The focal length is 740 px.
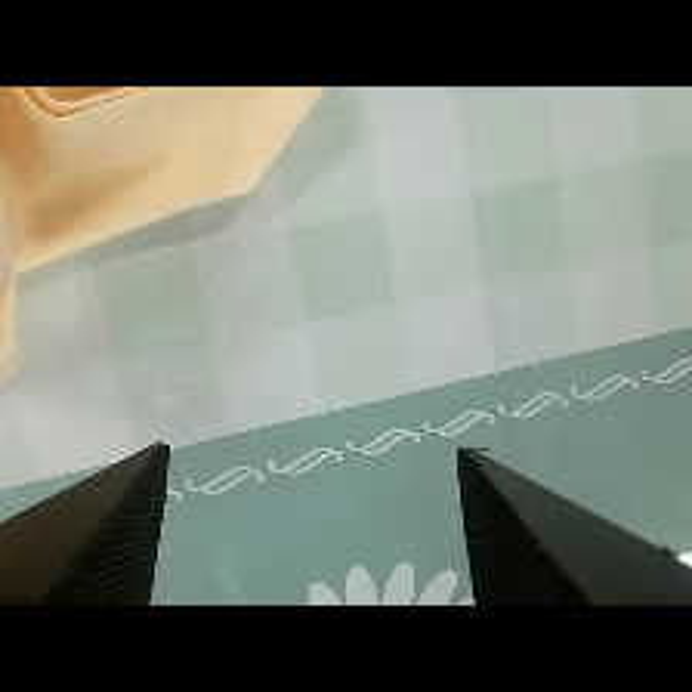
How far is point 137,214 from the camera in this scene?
0.950ft

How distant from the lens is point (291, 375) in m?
0.312

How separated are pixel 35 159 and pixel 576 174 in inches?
8.69

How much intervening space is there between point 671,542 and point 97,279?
29.2 centimetres

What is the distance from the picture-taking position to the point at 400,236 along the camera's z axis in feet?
1.018

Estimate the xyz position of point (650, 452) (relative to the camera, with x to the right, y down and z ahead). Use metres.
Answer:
(0.154, 0.044, 0.349)

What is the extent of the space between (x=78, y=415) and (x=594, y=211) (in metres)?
0.235

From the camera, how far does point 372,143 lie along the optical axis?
0.302 meters

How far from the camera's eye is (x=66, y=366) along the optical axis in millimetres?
294

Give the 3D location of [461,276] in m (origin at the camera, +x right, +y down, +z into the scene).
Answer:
(0.060, -0.035, 0.318)

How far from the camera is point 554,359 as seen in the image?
1.090 feet

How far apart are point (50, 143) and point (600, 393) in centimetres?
25.6

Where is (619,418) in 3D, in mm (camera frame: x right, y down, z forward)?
(137, 28, 343)

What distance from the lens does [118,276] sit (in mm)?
292

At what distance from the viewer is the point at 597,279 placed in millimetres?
329

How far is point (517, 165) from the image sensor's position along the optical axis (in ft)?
1.031

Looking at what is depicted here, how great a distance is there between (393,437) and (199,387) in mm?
87

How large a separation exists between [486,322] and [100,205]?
167mm
